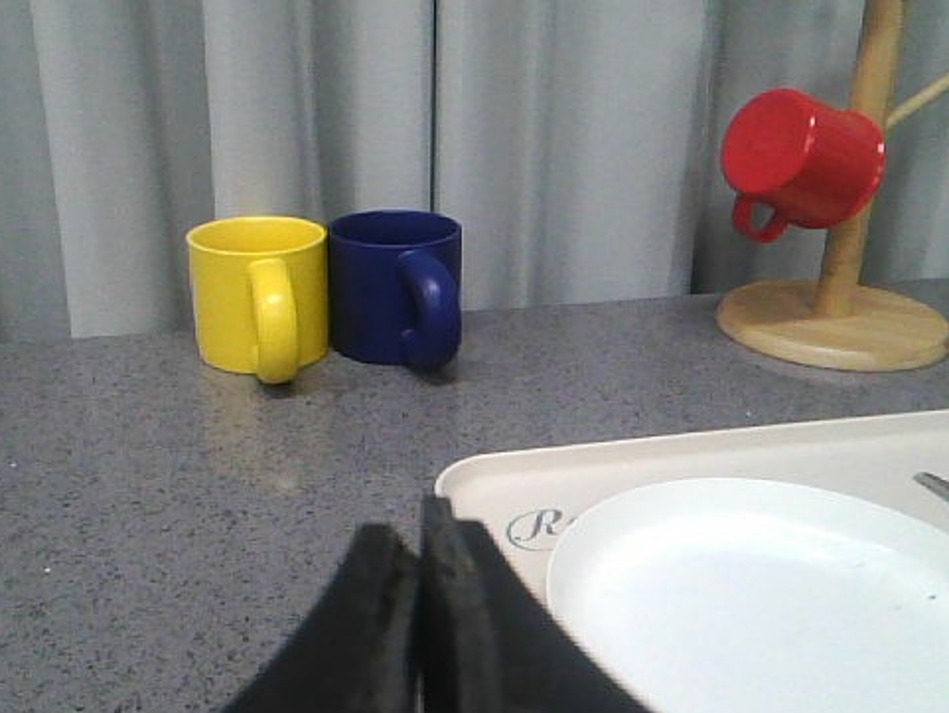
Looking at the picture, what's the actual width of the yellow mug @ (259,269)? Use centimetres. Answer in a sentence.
From the image, the width of the yellow mug @ (259,269) is estimated at 8 cm.
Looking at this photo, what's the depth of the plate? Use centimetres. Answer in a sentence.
Seen from the camera, the plate lies at a depth of 38 cm.
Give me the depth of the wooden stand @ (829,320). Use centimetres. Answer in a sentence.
The wooden stand @ (829,320) lies at roughly 66 cm from the camera.
